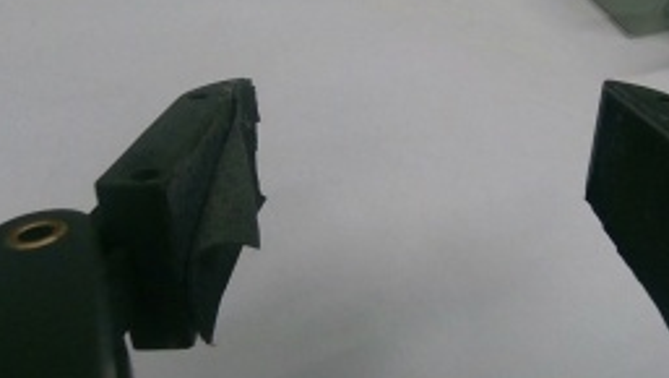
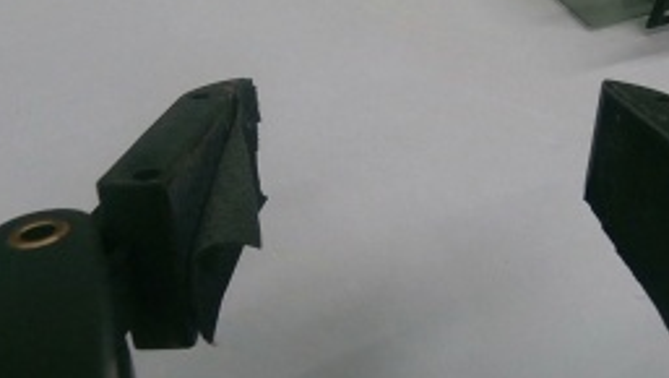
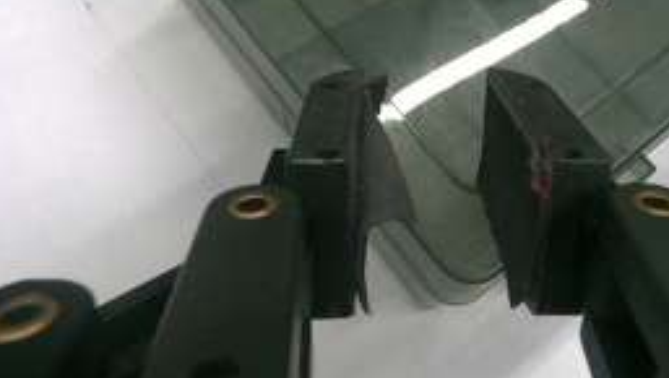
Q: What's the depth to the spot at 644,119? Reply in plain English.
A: 11.7 centimeters.
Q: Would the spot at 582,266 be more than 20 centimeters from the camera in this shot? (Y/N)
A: N
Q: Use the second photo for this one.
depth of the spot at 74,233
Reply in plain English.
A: Around 7.4 centimeters.
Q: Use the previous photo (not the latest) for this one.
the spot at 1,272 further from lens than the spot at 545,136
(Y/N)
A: N
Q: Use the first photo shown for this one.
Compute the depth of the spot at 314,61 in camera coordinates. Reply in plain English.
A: Maybe 19.5 centimeters.
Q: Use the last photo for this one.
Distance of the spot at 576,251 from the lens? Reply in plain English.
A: The spot at 576,251 sits about 7.9 centimeters away.
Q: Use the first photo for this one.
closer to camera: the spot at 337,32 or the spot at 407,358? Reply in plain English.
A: Closer: the spot at 407,358
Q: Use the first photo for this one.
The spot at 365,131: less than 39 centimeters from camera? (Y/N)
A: Y
